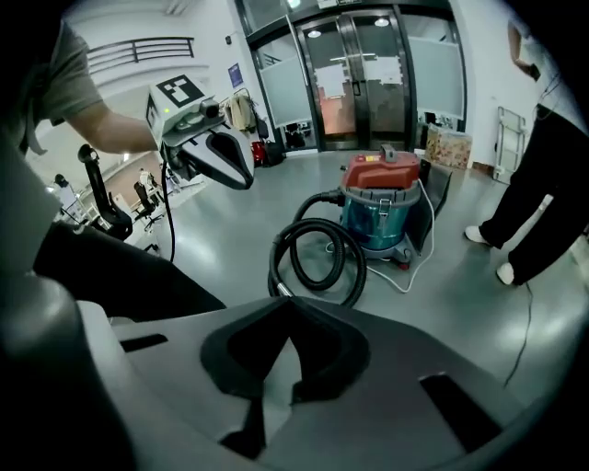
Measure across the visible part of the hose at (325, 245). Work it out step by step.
Real size ~ 38.6 cm
Edges: (275, 238), (362, 251)
Apparent size = sqrt((362 - 275)**2 + (251 - 238)**2) = 88 px
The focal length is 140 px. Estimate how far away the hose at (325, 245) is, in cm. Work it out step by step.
Depth = focal length * real size / apparent size = 140 * 38.6 / 88 = 61.4 cm
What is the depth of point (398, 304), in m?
0.432
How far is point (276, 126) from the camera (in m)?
2.613
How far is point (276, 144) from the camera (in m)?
2.475
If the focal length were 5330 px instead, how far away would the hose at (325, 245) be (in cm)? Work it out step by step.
Depth = focal length * real size / apparent size = 5330 * 38.6 / 88 = 2337.9 cm
